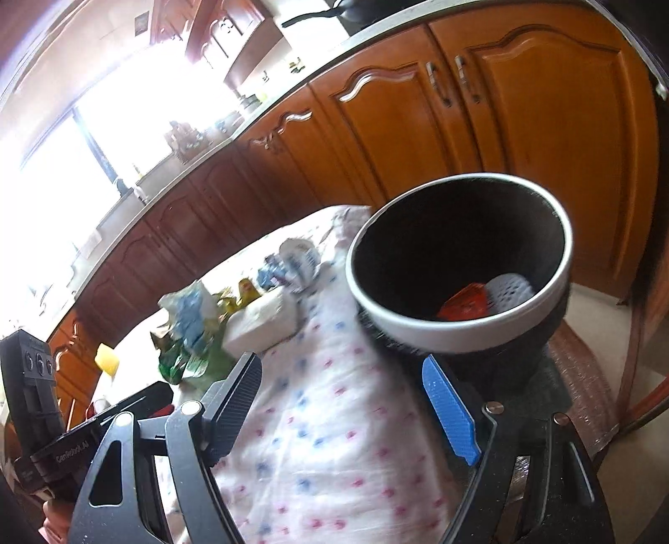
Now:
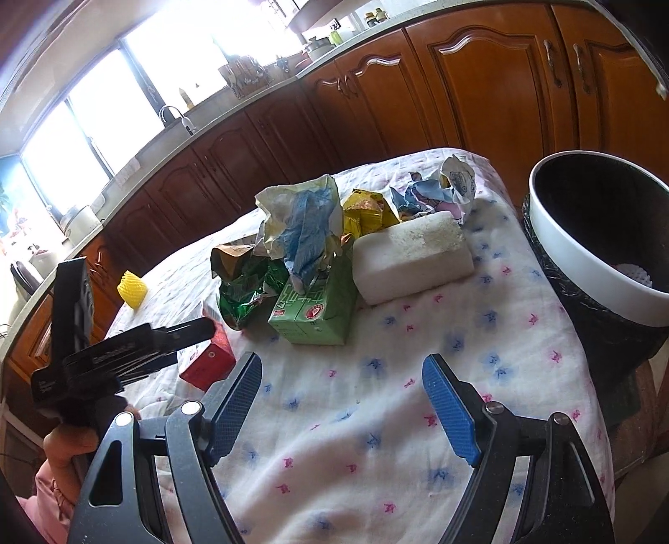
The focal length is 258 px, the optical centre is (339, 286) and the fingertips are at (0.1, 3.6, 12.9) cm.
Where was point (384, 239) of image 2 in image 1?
[242, 315]
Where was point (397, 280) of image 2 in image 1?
[247, 344]
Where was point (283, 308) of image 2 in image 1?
[190, 368]
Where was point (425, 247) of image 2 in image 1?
[257, 320]
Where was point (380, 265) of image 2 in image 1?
[233, 336]
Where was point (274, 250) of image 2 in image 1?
[174, 334]
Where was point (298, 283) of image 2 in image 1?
[193, 352]
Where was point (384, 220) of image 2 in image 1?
[249, 297]
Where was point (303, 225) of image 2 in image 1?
[184, 318]
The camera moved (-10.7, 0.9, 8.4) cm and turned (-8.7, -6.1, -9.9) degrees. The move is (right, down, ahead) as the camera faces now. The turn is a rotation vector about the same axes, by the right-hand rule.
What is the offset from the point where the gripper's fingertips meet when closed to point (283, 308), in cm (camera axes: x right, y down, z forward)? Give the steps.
In image 1: (190, 368)
Lens distortion: too large to triangulate
Depth by eye ≈ 18.0 cm
Right of the camera = (x - centre x) × depth / focal length = (283 - 339) × 18.0 / 258 = -3.9 cm
Down from the camera = (y - centre y) × depth / focal length = (308 - 286) × 18.0 / 258 = 1.5 cm
Offset = (right, down, depth) - fingertips = (-3.9, 1.5, 18.0) - (0.1, 3.6, 12.9) = (-4.0, -2.1, 5.1) cm
Would closing now pinch that exact spot? no
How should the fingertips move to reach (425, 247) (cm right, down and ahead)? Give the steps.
In image 1: (257, 320)
Lens distortion: small
With the camera's turn undone = (257, 320) rotated by (8.7, 6.1, 9.9) degrees = (285, 269)
Parallax in x = 285 - 425 = -140 px
Pixels from centre = 285 - 339 = -54 px
Depth = (focal length × move right - pixels from centre × move ahead) / parallax = (258 × (-10.7) - (-54) × 8.4) / (-140) = (-2760.6 - (-453.6)) / (-140) = -2307 / (-140) = 16.5 cm
Right of the camera ≈ 5.7 cm
Down from the camera ≈ -2.7 cm
Offset = (right, down, depth) - fingertips = (5.7, -2.7, 16.5) - (0.1, 3.6, 12.9) = (5.6, -6.3, 3.6) cm
Would closing now pinch that exact spot? no
